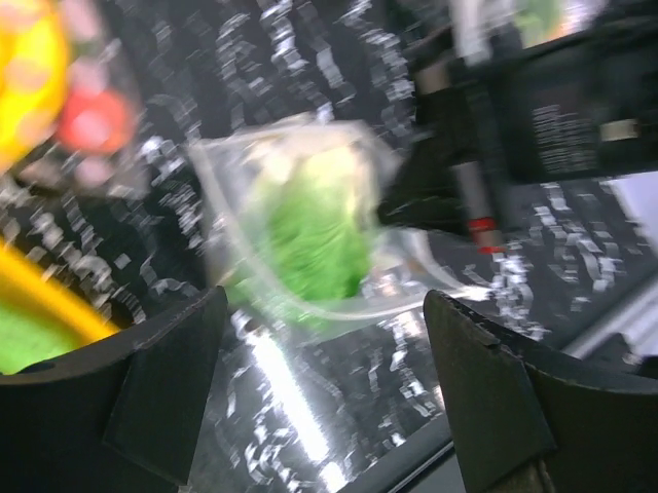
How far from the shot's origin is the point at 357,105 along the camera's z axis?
48.2cm

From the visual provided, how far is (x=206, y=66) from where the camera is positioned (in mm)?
433

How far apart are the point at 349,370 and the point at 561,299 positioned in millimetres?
310

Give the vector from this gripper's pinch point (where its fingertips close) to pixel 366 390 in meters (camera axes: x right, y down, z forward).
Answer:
(0.039, 0.127, 0.267)

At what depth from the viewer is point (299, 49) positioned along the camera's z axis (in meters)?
0.474

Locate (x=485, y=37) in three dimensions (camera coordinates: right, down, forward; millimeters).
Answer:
(63, -86, 161)

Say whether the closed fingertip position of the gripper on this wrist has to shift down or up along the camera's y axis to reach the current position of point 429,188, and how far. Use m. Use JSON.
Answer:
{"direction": "up", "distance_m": 0.054}

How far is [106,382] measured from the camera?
0.071 meters

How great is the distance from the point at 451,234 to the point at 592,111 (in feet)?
0.311

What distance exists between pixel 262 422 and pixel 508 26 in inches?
14.24

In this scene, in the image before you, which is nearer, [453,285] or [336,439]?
[336,439]

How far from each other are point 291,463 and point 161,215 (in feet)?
0.884

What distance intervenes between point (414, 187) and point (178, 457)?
0.177 m

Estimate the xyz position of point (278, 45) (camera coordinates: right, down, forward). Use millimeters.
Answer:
(-61, -239, 465)

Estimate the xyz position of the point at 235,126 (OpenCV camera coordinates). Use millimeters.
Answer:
(-101, -133, 429)

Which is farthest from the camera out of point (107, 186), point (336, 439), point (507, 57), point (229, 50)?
point (229, 50)

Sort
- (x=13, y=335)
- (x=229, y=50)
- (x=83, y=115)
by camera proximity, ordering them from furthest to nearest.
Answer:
(x=229, y=50), (x=83, y=115), (x=13, y=335)

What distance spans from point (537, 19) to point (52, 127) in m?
0.556

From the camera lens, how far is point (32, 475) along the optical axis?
0.058 meters

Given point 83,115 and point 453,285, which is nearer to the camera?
point 83,115

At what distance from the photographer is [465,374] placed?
0.109 m

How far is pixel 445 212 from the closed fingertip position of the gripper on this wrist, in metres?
0.106

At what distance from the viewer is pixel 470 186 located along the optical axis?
0.594ft

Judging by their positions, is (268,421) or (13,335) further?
(268,421)

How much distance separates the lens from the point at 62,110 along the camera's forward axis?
31.1cm

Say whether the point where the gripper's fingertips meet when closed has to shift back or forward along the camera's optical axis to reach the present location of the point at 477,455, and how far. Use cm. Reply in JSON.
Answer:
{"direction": "back", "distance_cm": 5.0}

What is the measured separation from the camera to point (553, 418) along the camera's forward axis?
0.217 feet
